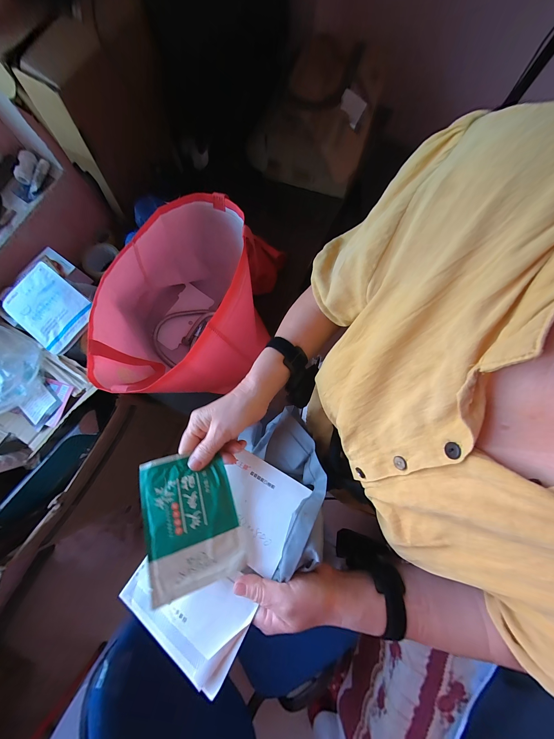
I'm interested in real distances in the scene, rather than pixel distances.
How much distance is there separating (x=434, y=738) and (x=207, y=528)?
1.170 metres

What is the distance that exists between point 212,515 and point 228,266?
575 millimetres

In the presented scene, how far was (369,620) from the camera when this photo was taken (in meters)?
0.261

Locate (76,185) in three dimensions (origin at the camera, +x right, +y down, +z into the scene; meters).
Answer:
(-0.509, -0.468, 0.632)

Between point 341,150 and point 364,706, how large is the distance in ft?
6.060

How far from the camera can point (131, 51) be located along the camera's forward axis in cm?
46.5

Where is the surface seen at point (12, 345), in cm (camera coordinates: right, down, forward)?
(-56.0, -5.2, 52.8)

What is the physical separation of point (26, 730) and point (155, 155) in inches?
89.86

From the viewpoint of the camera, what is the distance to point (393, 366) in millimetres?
220

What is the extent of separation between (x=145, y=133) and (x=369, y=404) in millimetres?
817

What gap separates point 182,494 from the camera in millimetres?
288

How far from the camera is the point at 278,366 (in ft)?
1.105

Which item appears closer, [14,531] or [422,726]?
[14,531]

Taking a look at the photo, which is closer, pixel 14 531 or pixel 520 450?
pixel 520 450

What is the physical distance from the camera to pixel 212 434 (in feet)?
0.987

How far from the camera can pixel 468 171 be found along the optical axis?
0.517 feet

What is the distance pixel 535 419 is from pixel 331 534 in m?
0.373

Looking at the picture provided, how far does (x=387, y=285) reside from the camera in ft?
0.719

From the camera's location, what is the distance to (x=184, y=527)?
0.274 metres

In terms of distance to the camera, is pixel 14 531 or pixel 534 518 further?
pixel 14 531

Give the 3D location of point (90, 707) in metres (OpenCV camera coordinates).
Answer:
(-0.369, 0.669, 0.493)

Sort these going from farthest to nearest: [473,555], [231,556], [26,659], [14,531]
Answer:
1. [26,659]
2. [14,531]
3. [231,556]
4. [473,555]

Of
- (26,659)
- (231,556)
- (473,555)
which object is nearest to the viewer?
(473,555)
